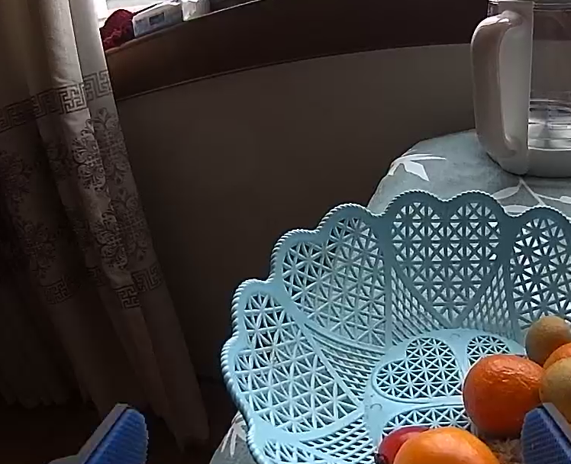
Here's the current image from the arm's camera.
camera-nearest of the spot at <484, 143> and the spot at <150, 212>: The spot at <484, 143>
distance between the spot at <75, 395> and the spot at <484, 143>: 138 cm
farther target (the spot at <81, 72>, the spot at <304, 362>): The spot at <81, 72>
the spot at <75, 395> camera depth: 132 cm
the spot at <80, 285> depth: 100 cm
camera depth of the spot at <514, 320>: 24 cm
